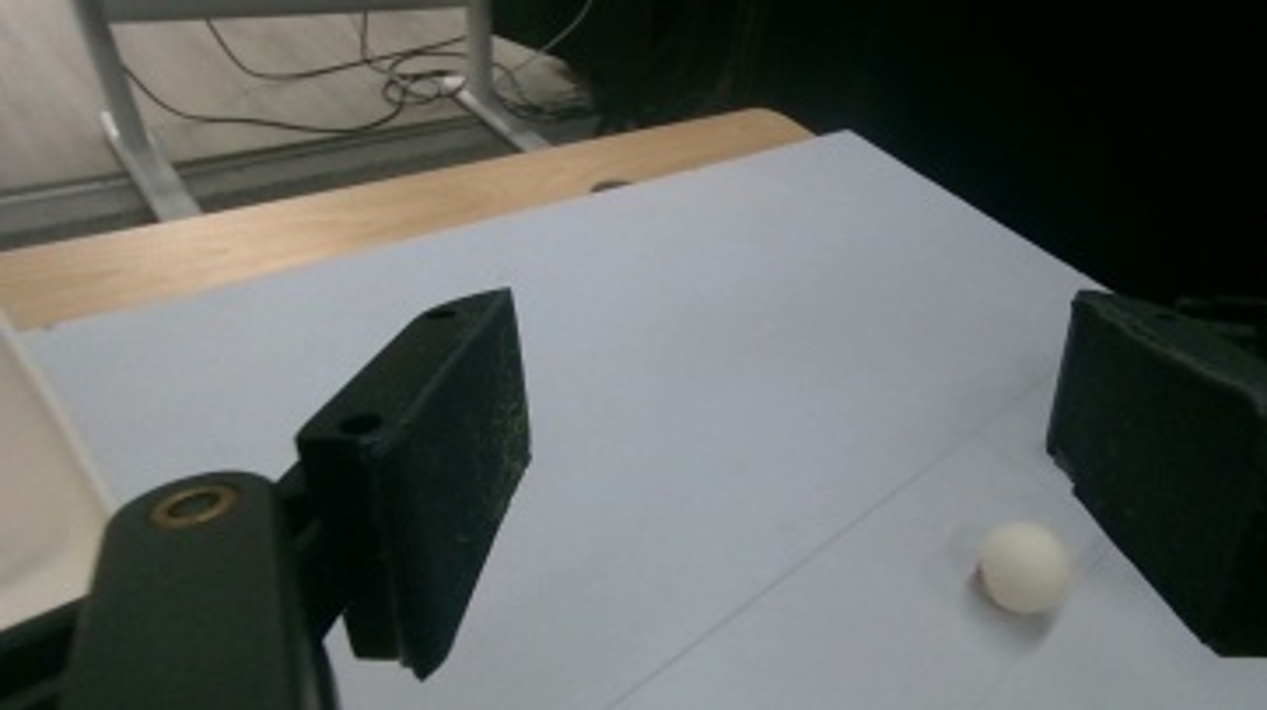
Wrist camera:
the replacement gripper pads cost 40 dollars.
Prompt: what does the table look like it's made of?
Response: it looks like it's made of light-coloured wood.

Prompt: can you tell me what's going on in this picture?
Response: a dark two-fingered gripper is held open above a table covered with a pale sheet, with a small white ball near the right finger and some tangled cables in the background.

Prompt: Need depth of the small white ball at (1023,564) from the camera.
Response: 12.8in.

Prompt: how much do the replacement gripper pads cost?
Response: the replacement gripper pads cost 40 dollars.

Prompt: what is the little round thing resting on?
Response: the white sheet

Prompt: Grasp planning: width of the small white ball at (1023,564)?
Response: 1.6in.

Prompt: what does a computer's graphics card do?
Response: it handles drawing the images that get shown on the screen.

